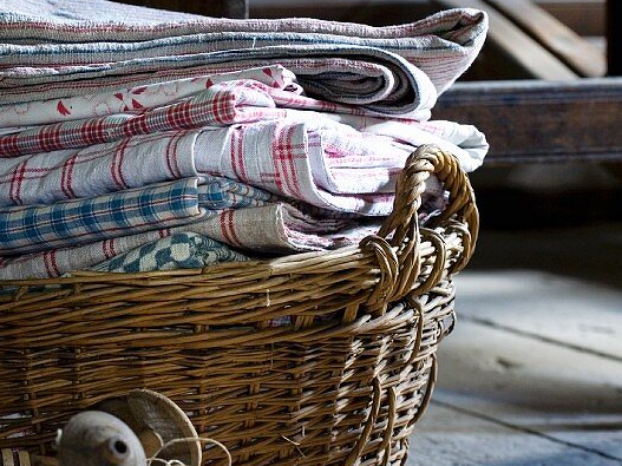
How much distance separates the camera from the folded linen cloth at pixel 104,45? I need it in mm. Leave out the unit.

1842

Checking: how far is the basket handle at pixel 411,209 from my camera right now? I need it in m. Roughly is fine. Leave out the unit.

1.80

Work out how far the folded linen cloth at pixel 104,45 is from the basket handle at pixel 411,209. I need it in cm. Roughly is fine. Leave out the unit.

24

